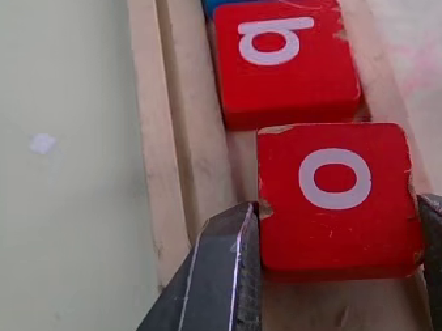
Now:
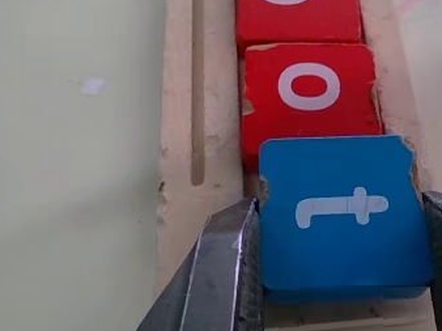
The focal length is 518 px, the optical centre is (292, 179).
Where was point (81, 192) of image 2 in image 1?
[5, 267]
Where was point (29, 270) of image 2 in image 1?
out of view
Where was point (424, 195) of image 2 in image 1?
on the gripper
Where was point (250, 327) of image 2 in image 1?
on the gripper
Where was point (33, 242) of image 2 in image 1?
out of view
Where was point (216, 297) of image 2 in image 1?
on the gripper
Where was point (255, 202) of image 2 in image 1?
on the gripper
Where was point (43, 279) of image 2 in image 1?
out of view
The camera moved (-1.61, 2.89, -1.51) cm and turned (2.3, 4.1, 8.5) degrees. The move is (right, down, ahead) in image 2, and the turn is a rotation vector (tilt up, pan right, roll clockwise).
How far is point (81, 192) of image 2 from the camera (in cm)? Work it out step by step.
In image 1: (5, 267)
Lens distortion: small
Without the rotation = (5, 267) rotated by (-2.3, -4.1, -8.5) degrees = (-30, 339)
Shift in y = 339 - 192 = 147 px
Pixels from centre = 339 - 179 = 160 px
Depth = (focal length * move down - pixels from centre * move ahead) / shift = (518 * 2.89 - 160 * (-1.51)) / 147 = (1497.02 - (-241.6)) / 147 = 1738.62 / 147 = 11.8 cm
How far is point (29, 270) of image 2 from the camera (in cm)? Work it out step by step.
In image 1: out of view, so can't triangulate
Depth ~ 10.9 cm
